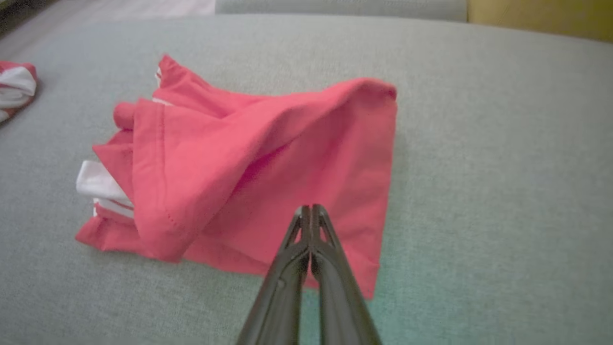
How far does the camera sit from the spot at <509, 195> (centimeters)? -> The camera sees the spot at <509, 195> at a depth of 17.0 cm.
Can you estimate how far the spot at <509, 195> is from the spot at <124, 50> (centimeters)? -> A string stretched from the spot at <124, 50> to the spot at <509, 195> would measure 47.4 cm.
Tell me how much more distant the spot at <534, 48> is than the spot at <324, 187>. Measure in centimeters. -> Relative to the spot at <324, 187>, the spot at <534, 48> is further back by 11.1 cm.
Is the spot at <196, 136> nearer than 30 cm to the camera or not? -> yes
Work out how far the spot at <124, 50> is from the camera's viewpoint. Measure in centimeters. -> The distance from the camera to the spot at <124, 50> is 32.6 cm.
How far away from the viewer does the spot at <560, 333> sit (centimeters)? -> The spot at <560, 333> sits 12.6 cm from the camera.
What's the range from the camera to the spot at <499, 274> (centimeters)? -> The distance between the camera and the spot at <499, 274> comes out to 14.5 cm.
